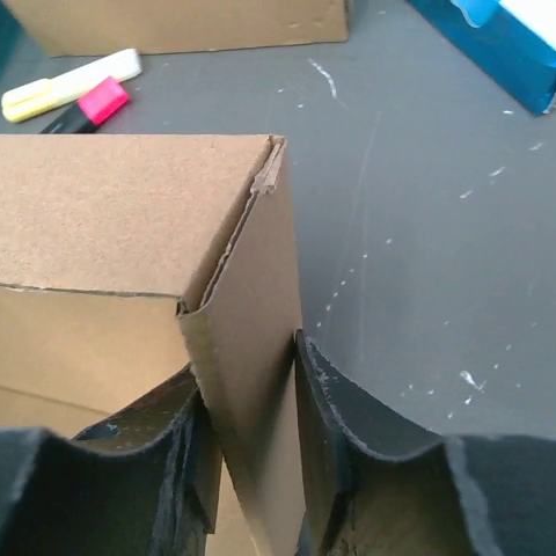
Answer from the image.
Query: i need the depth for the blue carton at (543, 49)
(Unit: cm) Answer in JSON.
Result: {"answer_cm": 24.0}
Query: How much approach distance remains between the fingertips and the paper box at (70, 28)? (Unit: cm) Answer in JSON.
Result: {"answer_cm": 29.8}
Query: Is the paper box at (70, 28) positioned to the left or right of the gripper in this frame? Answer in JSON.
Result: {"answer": "left"}
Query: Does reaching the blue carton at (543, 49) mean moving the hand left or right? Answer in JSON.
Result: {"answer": "right"}
